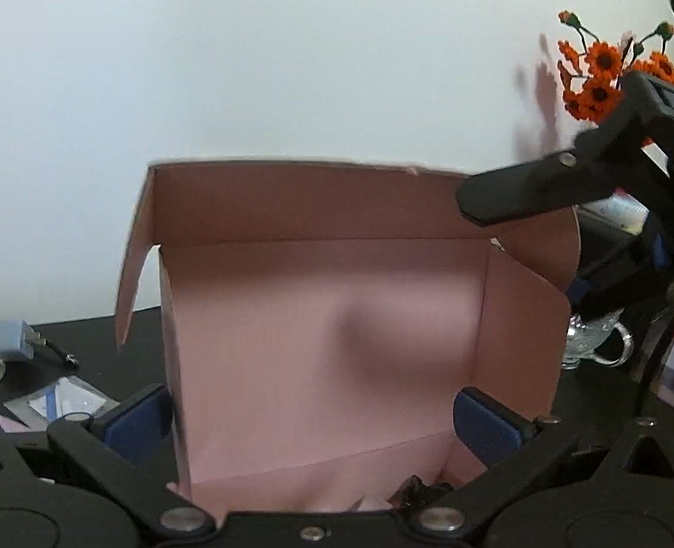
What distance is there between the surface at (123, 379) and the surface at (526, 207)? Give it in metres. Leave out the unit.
0.329
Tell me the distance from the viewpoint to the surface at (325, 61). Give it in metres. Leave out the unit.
0.472
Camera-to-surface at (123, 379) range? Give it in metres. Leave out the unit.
0.330
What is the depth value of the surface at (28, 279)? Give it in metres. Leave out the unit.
0.378
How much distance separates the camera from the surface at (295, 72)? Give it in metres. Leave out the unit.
0.459
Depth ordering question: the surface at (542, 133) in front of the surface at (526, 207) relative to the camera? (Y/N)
N
